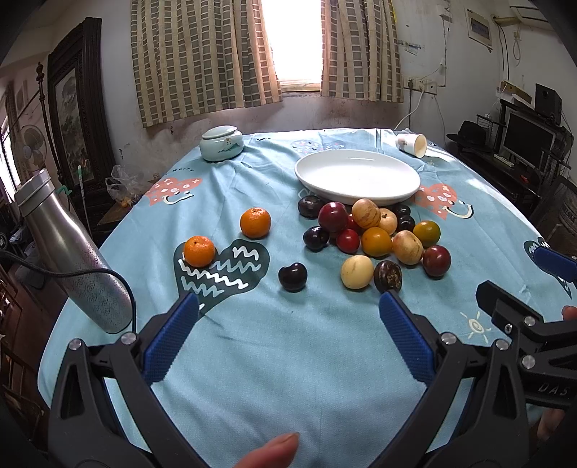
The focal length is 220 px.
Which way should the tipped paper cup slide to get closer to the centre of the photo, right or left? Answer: left
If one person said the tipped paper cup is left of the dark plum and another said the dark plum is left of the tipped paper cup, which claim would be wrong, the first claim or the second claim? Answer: the first claim
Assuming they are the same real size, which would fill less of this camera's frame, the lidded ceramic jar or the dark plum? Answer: the lidded ceramic jar
